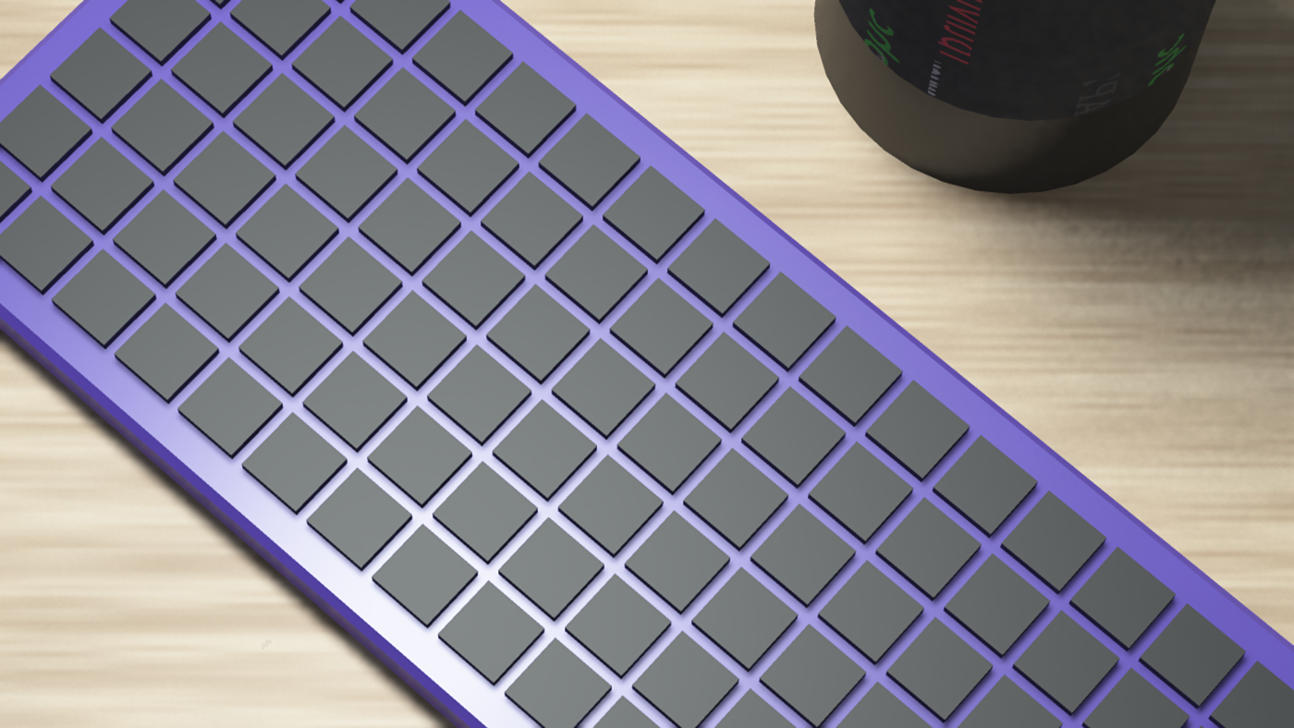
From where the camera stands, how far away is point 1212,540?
2.760ft

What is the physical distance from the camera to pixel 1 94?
2.817ft

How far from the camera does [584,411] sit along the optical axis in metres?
0.831

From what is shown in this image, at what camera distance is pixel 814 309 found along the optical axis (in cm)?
84.1

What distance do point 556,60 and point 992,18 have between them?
0.385ft

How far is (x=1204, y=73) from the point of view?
882mm

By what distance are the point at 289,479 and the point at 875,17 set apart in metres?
0.160

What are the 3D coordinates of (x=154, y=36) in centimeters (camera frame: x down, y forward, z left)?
(-7.3, 86.1, 11.0)

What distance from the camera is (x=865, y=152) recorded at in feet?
2.864

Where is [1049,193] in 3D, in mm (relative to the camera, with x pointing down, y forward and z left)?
(-39, 870, -91)

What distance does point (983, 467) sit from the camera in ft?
2.718

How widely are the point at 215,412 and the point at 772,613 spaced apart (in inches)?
5.02

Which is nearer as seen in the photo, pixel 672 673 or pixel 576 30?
pixel 672 673

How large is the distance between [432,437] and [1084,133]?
158mm

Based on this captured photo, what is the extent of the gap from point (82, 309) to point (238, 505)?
5.6cm

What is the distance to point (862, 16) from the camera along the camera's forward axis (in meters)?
0.830

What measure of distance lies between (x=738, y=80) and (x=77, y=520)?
0.590 ft

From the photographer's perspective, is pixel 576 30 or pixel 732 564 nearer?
pixel 732 564

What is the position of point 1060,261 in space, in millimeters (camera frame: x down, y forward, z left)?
(-23, 864, -93)

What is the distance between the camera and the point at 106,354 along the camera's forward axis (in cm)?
83.7
